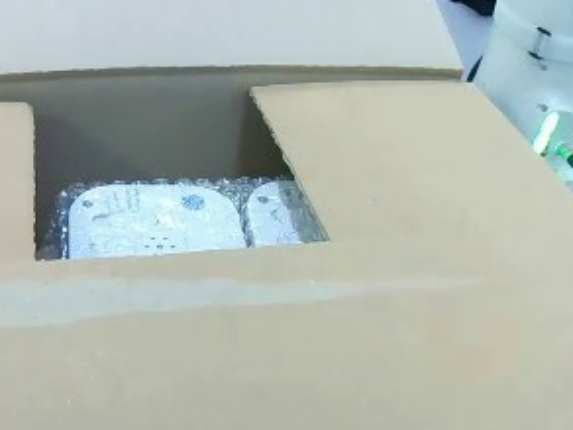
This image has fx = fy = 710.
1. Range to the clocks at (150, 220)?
0.276 m
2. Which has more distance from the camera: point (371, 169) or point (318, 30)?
Point (318, 30)
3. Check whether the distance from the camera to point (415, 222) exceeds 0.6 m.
No
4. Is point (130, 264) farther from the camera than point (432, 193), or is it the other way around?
Point (432, 193)
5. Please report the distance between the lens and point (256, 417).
0.178 m
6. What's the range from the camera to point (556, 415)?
0.197 m
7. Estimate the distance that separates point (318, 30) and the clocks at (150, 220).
0.143 m
